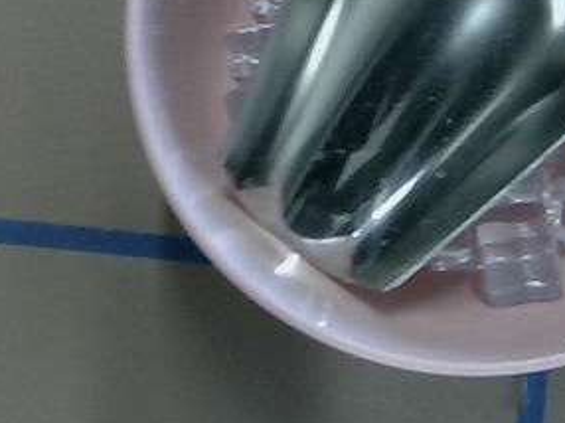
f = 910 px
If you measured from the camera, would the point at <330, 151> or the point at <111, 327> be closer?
the point at <330, 151>

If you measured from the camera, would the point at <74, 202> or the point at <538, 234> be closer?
the point at <538, 234>

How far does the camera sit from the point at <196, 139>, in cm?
28.1 cm

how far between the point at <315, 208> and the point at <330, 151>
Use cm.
1.9 cm

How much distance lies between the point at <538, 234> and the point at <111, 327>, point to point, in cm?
16.1 cm

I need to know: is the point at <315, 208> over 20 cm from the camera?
yes

